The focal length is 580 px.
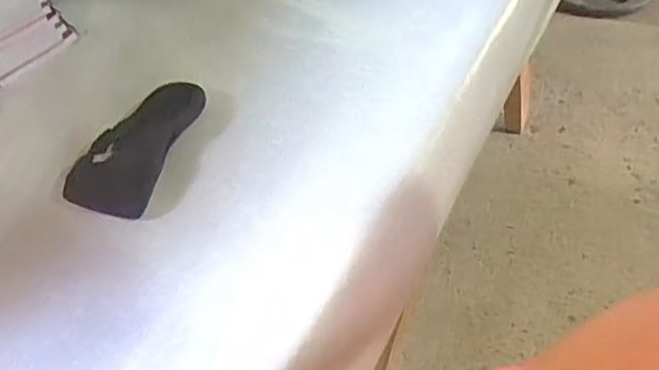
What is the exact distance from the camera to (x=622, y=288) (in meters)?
1.195

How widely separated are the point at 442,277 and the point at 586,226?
36.0 cm

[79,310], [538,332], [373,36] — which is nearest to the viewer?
[79,310]

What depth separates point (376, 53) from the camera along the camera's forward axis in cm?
47.0

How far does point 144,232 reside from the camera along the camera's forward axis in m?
0.362

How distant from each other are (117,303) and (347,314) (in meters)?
0.131

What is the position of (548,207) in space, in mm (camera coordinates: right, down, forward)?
(506, 51, 1343)

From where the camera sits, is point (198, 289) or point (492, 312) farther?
point (492, 312)

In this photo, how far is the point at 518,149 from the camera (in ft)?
4.827

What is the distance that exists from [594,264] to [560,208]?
0.157 meters

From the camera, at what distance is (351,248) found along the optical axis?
338mm

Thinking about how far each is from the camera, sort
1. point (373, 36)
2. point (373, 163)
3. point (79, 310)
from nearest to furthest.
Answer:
point (79, 310)
point (373, 163)
point (373, 36)

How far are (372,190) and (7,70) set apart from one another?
1.112 feet

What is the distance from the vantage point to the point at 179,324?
0.318 m

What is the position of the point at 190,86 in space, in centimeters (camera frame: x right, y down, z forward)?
(-10.4, -7.3, 43.4)

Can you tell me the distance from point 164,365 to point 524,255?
1.091m

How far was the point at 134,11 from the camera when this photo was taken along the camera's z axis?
0.552m

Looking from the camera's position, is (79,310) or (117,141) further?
(117,141)

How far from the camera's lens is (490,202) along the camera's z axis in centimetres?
135.1

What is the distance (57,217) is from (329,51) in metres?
0.241

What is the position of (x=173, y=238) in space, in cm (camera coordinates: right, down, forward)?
(-9.6, 3.3, 35.9)

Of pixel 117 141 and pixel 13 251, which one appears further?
pixel 117 141

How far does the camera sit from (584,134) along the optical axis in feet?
4.871
